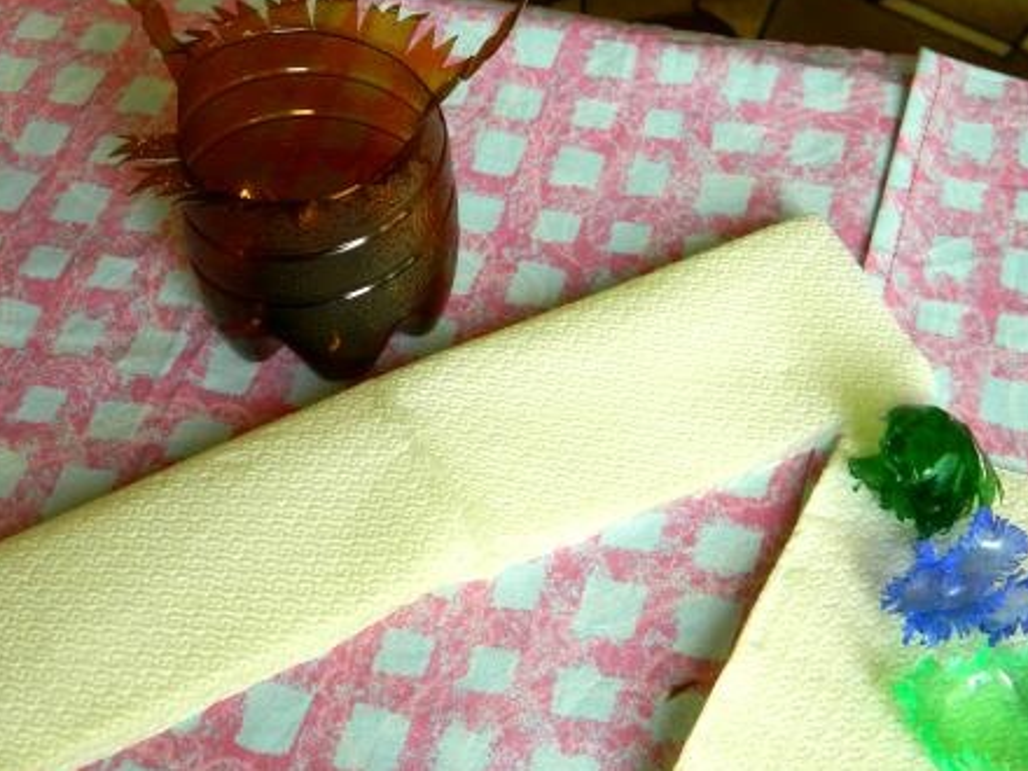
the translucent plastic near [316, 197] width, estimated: 9.3cm
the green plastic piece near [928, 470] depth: 74.8cm
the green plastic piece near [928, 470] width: 4.0cm
